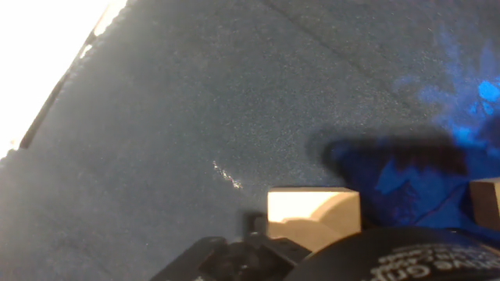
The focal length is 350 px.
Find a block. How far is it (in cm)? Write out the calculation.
Pixel: (313, 213)
Edges: (268, 219), (360, 219)
Span in the image = 360 − 268 = 92 px
Actual span ≈ 5.1 cm
Depth = focal length × actual span / span in the image = 350 × 5.1 / 92 = 19.4 cm
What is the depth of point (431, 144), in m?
0.241
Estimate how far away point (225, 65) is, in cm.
25.4
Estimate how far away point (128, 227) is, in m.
0.253
